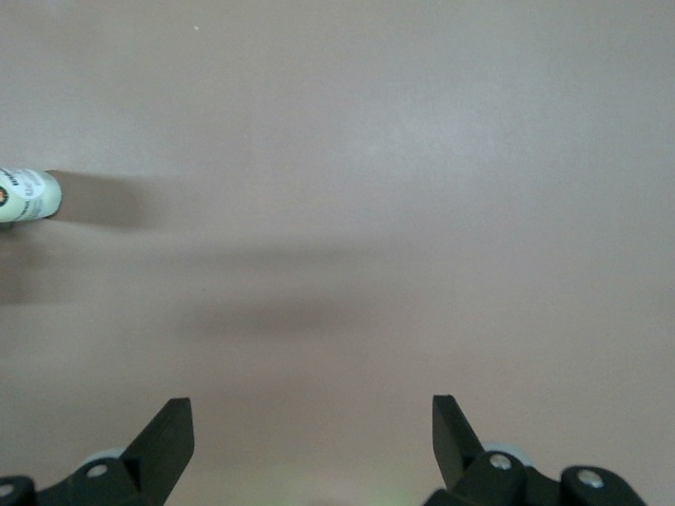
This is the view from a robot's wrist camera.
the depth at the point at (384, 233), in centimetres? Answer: 59.1 cm.
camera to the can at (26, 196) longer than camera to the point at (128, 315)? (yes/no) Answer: No.
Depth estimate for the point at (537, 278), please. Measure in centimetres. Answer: 58.7 cm.
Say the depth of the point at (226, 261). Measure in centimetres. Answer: 61.3 cm.
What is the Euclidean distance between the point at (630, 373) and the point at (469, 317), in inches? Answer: 10.0 in.
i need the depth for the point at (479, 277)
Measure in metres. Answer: 0.592 m.
